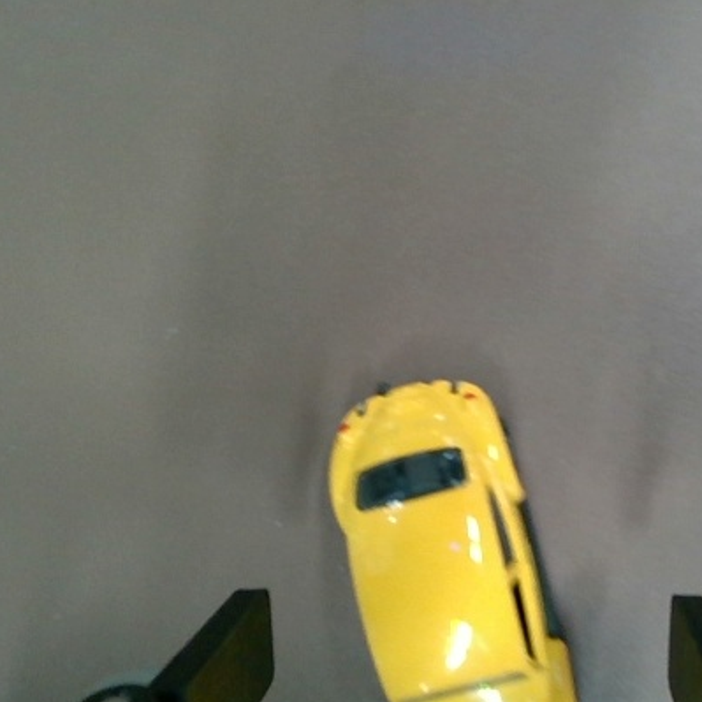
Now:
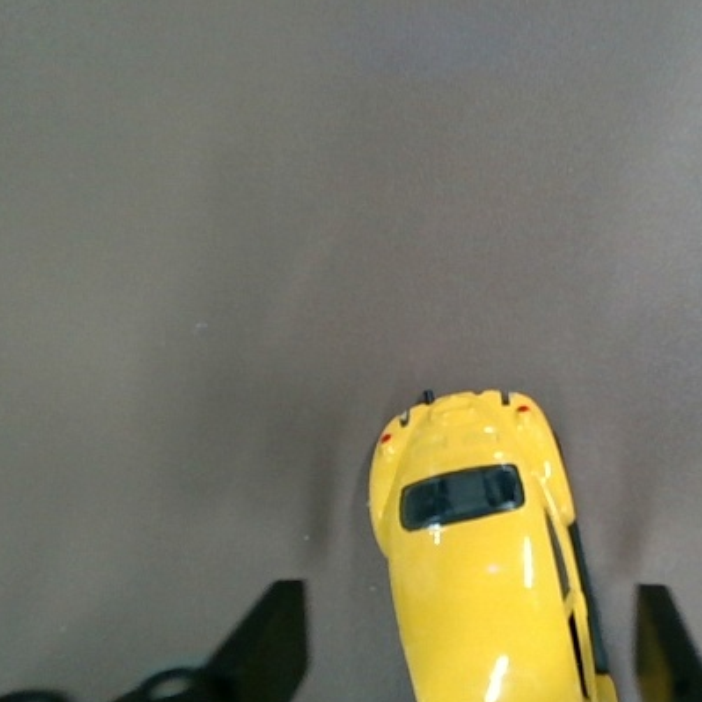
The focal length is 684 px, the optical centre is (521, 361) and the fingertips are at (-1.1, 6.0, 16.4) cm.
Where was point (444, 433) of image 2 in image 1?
[396, 422]
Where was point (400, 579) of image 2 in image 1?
[357, 556]
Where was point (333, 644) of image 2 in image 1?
[307, 618]
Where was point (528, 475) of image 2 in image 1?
[473, 457]
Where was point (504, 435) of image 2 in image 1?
[451, 421]
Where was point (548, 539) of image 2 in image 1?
[491, 514]
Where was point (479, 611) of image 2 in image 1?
[430, 582]
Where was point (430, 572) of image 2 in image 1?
[384, 549]
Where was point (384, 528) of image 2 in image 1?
[342, 510]
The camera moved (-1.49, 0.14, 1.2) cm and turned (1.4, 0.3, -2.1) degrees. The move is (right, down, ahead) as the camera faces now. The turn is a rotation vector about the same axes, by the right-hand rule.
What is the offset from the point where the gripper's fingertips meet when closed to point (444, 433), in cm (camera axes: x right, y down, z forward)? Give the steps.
In image 1: (396, 422)
Lens distortion: small
Corrected for the turn = (396, 422) rotated by (-1.4, -0.3, 2.1) degrees = (390, 434)
Disparity in x = 390 - 444 = -54 px
Pixels from centre = 390 - 521 = -131 px
Depth = (focal length · move right - pixels from centre · move ahead) / disparity = (684 · (-1.49) - (-131) · 1.2) / (-54) = (-1019.16 - (-157.2)) / (-54) = -861.96 / (-54) = 16.0 cm
Right of the camera = (x - centre x) · depth / focal length = (444 - 521) · 16.0 / 684 = -1.8 cm
Down from the camera = (y - centre y) · depth / focal length = (433 - 361) · 16.0 / 684 = 1.7 cm
Offset = (right, down, depth) - fingertips = (-1.8, 1.7, 16.0) - (-1.1, 6.0, 16.4) = (-0.7, -4.3, -0.4) cm
Between the fingers? no
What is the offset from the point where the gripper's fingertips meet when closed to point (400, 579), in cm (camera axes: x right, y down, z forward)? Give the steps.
In image 1: (357, 556)
Lens distortion: small
Corrected for the turn = (357, 556) rotated by (-1.4, -0.3, 2.1) degrees = (345, 568)
Disparity in x = 345 - 400 = -55 px
Pixels from centre = 345 - 521 = -176 px
Depth = (focal length · move right - pixels from centre · move ahead) / disparity = (684 · (-1.49) - (-176) · 1.2) / (-55) = (-1019.16 - (-211.2)) / (-55) = -807.96 / (-55) = 14.7 cm
Right of the camera = (x - centre x) · depth / focal length = (400 - 521) · 14.7 / 684 = -2.6 cm
Down from the camera = (y - centre y) · depth / focal length = (579 - 361) · 14.7 / 684 = 4.7 cm
Offset = (right, down, depth) - fingertips = (-2.6, 4.7, 14.7) - (-1.1, 6.0, 16.4) = (-1.5, -1.3, -1.7) cm
Between the fingers? maybe
